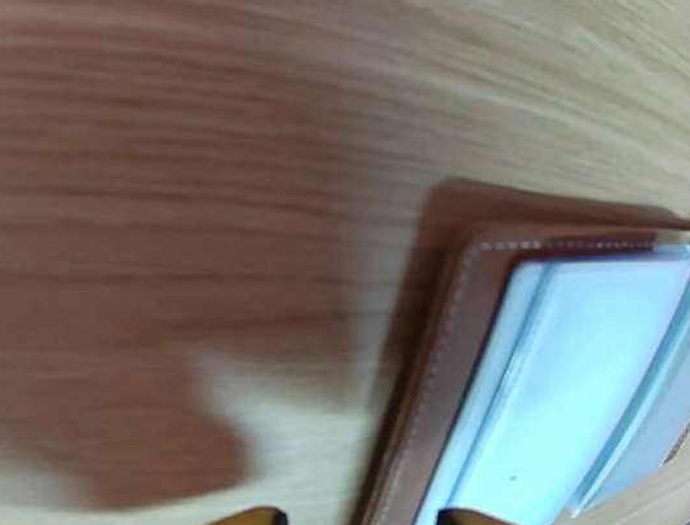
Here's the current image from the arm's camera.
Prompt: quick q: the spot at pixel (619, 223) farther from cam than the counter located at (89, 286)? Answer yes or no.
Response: Yes

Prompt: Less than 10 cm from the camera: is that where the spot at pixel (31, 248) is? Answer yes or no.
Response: Yes

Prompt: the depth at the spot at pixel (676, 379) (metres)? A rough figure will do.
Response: 0.14 m

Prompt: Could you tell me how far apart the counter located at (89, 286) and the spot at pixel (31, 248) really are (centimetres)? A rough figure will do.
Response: 1 cm

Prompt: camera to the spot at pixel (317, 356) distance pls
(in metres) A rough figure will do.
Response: 0.09 m

